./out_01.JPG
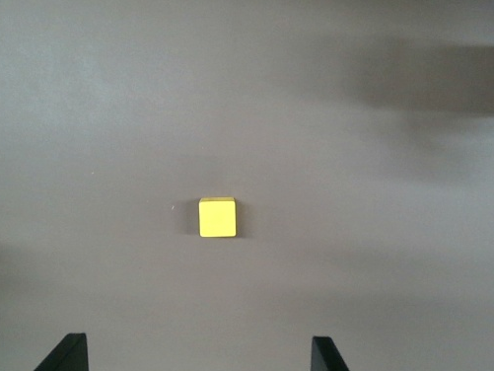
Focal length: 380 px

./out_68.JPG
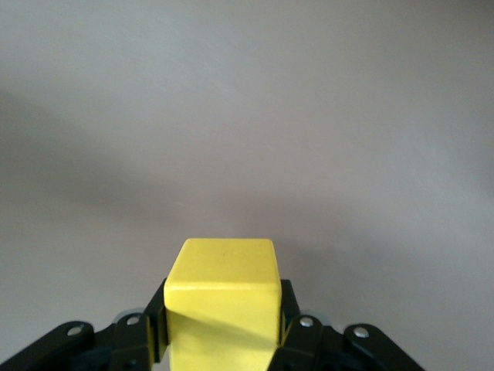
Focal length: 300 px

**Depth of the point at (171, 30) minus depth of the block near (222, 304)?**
16.8 cm, approximately.

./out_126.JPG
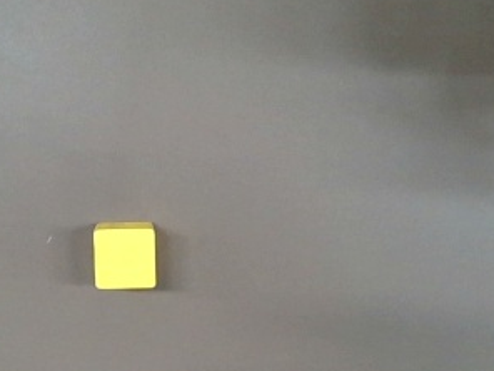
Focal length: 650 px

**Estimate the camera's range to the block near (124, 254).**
Close to 51.7 cm.

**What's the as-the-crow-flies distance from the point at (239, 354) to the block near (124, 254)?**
The distance is about 15.2 cm.

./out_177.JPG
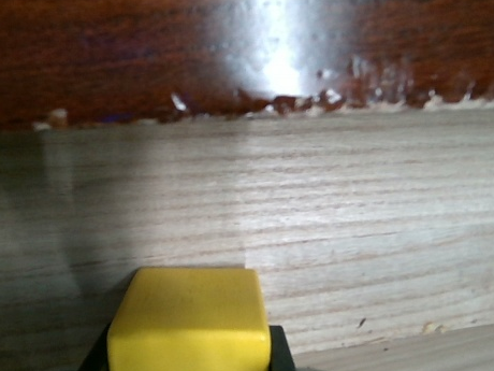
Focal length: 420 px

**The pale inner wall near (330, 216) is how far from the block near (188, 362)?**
About 8.7 cm, straight-line.

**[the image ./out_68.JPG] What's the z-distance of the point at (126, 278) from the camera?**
About 34.4 cm from the camera.

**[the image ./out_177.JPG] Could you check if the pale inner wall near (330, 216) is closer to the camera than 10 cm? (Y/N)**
N.

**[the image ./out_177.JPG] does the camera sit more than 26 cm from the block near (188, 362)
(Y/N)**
N.

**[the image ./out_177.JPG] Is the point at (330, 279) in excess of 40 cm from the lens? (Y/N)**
N.

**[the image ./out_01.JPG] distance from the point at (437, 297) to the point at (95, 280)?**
Looks like 53.5 cm.

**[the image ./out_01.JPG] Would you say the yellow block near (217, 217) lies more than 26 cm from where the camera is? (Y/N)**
Y.

